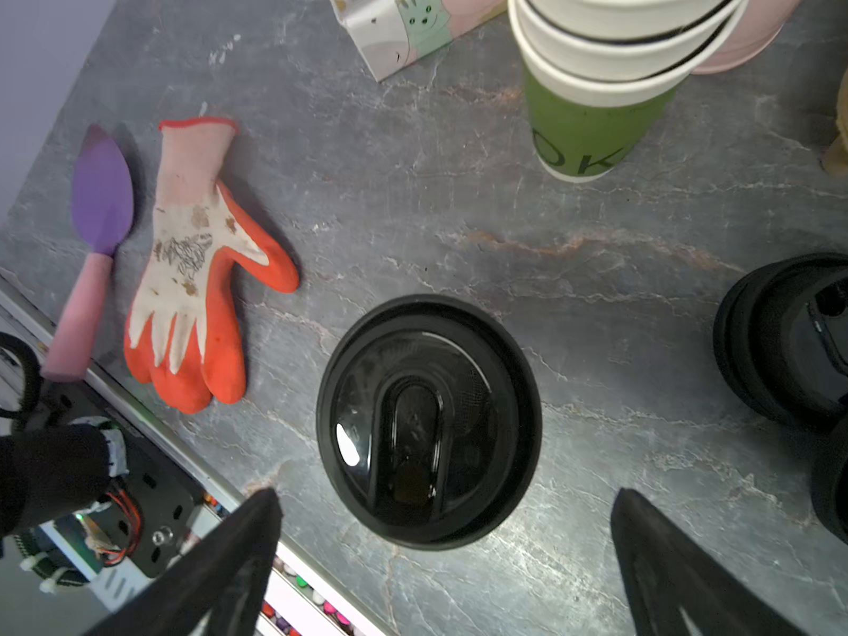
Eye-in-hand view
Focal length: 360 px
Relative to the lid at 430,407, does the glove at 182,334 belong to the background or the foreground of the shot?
the background
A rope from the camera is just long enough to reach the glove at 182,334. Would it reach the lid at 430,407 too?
yes
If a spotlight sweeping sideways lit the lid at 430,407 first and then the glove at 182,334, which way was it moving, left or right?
left
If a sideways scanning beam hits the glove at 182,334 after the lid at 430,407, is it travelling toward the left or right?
left
